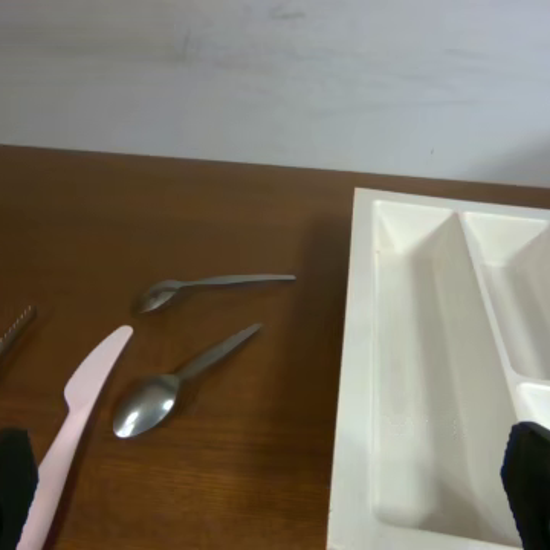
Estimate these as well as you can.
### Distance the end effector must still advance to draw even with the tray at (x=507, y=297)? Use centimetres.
29.5 centimetres.

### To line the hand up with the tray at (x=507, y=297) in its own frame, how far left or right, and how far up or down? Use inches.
Right 7.7 inches; down 5.0 inches.

